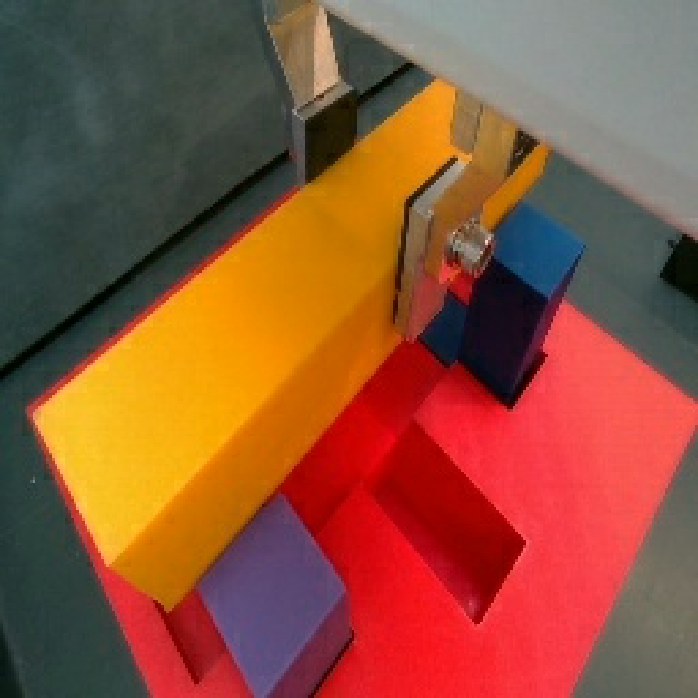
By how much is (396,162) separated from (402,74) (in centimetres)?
34.1

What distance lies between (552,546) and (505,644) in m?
0.036

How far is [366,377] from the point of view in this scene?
0.142 metres

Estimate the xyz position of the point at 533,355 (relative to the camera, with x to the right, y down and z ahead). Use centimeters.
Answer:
(9.1, 0.1, 20.0)

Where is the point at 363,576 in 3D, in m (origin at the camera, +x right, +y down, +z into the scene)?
(0.009, 0.067, 0.168)

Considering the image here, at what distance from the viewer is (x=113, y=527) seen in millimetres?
86

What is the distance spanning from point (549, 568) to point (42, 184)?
34.3cm

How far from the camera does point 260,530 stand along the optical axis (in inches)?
4.85

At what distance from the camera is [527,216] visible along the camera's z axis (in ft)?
0.572

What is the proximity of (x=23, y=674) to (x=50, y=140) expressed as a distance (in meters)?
0.244

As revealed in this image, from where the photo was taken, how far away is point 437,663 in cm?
15.4

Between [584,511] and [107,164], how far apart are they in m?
0.334

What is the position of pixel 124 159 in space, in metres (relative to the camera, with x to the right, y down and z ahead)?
(-0.158, -0.106, 0.309)

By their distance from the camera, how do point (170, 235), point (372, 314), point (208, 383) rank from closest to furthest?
point (208, 383)
point (372, 314)
point (170, 235)

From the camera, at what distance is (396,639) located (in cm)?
15.8

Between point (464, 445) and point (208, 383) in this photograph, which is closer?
point (208, 383)

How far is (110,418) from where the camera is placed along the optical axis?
97 millimetres

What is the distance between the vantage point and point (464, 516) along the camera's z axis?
199mm

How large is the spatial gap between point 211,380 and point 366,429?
11.6 centimetres

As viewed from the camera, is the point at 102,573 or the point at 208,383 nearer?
the point at 208,383

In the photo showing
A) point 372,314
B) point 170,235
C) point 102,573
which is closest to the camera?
point 372,314

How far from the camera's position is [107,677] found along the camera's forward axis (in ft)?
0.659

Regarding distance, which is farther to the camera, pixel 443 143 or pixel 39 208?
pixel 39 208
